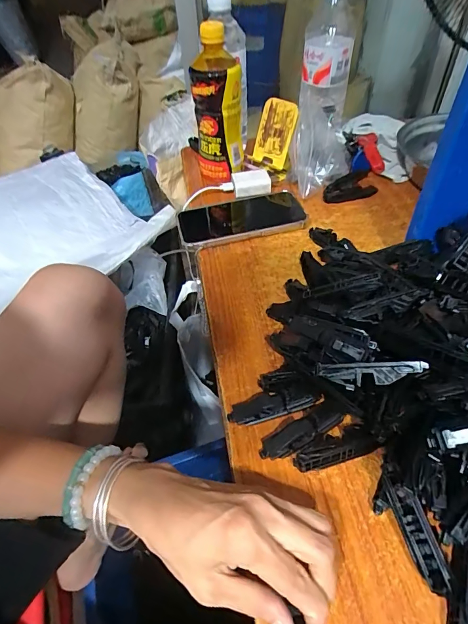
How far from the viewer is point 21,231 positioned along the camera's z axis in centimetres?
80.1

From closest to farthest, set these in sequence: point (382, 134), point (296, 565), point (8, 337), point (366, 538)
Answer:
point (296, 565) < point (366, 538) < point (8, 337) < point (382, 134)

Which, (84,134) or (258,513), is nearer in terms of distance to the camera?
(258,513)

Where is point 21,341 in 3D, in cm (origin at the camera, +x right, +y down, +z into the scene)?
(-19.4, 2.7, 33.7)

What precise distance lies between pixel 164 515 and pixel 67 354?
0.187 m

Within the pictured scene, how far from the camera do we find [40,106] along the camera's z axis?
3.858 feet

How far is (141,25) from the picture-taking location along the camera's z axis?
144.9 centimetres

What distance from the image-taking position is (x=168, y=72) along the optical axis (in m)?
1.234

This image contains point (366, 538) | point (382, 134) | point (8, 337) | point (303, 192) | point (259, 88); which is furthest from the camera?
point (259, 88)

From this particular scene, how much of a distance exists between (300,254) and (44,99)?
1161 mm

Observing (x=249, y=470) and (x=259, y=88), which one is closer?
(x=249, y=470)

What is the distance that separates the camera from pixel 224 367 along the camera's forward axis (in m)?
0.350

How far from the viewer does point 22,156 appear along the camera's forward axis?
127.4cm

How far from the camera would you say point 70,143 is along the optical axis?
1.330 m

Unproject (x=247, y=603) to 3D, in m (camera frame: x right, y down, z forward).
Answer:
(0.008, 0.166, 0.209)

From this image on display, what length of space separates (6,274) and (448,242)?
0.773 m

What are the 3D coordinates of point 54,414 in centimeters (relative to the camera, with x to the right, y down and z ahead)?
(-17.0, 9.7, 35.0)

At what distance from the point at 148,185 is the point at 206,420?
0.659 metres

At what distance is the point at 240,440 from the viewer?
299 mm

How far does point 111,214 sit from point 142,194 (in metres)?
0.152

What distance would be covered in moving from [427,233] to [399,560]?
294 millimetres

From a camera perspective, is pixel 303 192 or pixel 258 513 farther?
pixel 303 192

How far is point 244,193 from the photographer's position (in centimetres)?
52.9
